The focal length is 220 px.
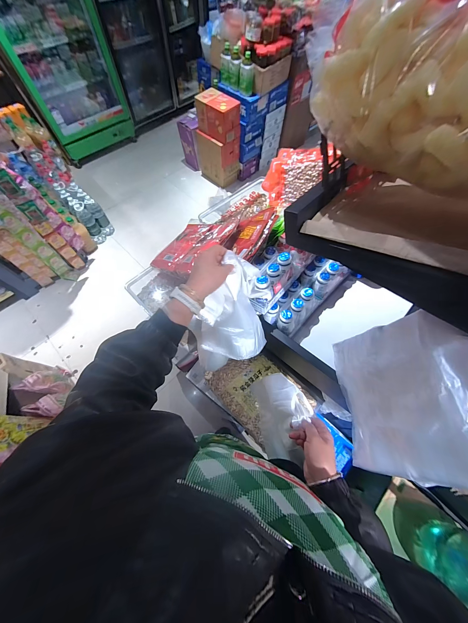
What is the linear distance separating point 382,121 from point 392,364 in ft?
1.093

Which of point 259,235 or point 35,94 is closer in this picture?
point 259,235

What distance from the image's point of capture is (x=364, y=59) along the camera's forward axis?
0.215m

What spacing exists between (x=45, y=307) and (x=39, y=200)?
28.23 inches

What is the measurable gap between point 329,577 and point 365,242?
333 mm

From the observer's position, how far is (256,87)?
63.29 inches

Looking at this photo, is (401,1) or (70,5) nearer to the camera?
(401,1)

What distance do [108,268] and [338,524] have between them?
1891 mm

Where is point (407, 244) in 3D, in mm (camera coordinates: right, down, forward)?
(202, -78, 260)

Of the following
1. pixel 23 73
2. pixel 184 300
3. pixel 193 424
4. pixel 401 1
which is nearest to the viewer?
pixel 401 1

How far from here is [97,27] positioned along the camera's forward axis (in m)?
1.604

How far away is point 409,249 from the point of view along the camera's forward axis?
0.845 ft

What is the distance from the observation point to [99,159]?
7.064 feet

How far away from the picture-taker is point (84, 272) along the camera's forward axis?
1662mm

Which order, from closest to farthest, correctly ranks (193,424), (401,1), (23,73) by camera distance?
(401,1) < (193,424) < (23,73)

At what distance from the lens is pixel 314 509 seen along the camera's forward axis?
0.863 ft

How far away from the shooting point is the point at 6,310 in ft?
4.930

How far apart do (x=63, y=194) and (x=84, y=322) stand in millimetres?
898

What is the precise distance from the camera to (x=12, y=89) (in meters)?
1.703

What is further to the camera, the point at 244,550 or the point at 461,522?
the point at 461,522

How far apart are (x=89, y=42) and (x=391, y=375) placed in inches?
112.15

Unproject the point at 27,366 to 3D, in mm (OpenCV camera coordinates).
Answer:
(-1035, 278, 1121)

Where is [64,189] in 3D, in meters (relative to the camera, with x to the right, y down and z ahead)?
(-1.193, -0.862, 1.570)
